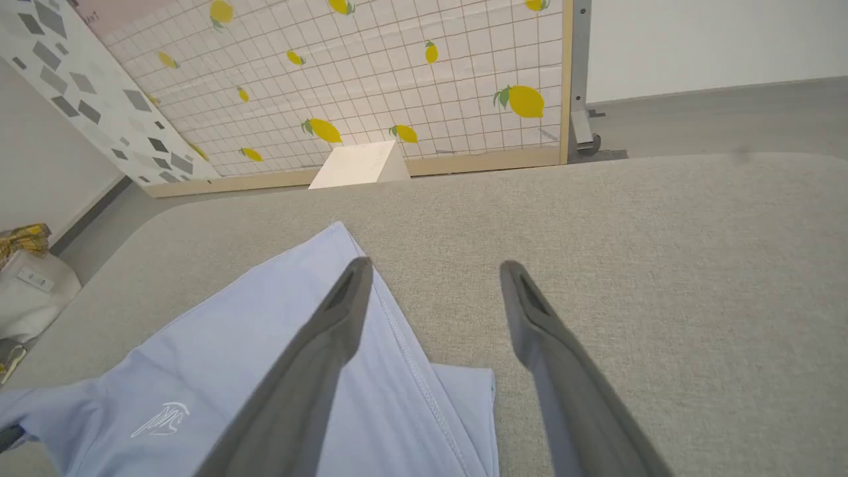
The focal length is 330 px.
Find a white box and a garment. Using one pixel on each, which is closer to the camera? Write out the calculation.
White box: pixel (363, 163), depth: about 94.0 cm
Garment: pixel (130, 423), depth: about 30.7 cm
Depths: 30.7 < 94.0
Answer: garment
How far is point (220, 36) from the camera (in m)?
0.834
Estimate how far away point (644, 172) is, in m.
0.353
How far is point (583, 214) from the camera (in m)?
0.328
